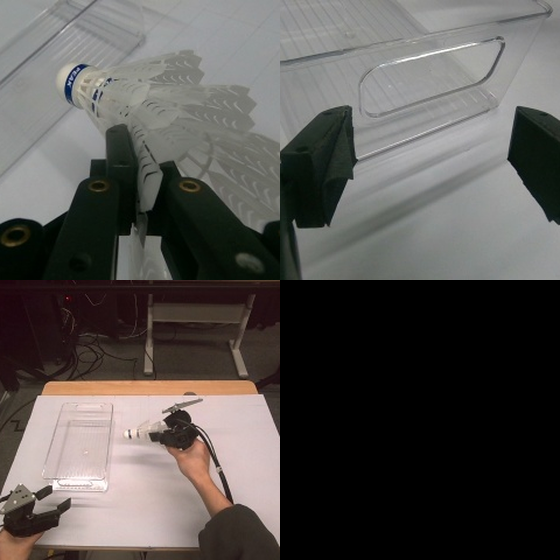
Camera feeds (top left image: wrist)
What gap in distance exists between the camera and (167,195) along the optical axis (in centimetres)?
7.5

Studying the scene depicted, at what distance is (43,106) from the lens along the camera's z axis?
248 mm

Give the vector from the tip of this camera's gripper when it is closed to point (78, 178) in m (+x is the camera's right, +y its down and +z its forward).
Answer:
(-0.046, 0.026, 0.095)

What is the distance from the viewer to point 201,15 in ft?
0.91

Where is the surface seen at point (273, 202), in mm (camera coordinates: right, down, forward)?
(89, 42, 181)

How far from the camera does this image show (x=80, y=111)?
240 millimetres

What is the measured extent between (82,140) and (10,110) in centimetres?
9.3

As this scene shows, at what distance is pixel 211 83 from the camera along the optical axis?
23.4 centimetres

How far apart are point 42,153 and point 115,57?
12.4 centimetres

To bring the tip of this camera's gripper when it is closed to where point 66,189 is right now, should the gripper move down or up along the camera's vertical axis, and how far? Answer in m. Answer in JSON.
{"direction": "down", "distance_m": 0.035}

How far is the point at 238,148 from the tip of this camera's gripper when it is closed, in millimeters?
115

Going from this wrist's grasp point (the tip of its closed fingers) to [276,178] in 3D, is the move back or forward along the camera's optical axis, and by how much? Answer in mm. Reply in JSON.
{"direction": "forward", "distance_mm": 75}

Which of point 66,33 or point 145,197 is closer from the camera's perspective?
point 145,197

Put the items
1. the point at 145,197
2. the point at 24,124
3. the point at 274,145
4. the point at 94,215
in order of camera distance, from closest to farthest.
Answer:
the point at 94,215 → the point at 145,197 → the point at 274,145 → the point at 24,124

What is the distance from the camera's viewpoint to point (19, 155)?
0.23 metres

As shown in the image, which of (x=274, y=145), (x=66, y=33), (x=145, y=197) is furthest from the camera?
(x=66, y=33)

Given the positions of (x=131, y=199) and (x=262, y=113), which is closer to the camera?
(x=131, y=199)

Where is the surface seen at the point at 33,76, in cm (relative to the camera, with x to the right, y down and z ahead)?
(-11.9, -7.1, 27.0)

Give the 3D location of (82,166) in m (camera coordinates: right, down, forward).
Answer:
(-0.049, 0.022, 0.212)

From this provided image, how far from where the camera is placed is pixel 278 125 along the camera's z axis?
0.682 ft

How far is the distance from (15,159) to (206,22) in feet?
0.77

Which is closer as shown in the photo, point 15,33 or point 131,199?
point 131,199

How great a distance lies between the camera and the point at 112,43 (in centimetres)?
27.6

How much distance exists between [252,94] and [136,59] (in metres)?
0.11

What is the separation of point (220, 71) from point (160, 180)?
7.38 inches

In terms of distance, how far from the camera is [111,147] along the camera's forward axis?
0.293ft

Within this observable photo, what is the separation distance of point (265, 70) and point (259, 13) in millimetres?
74
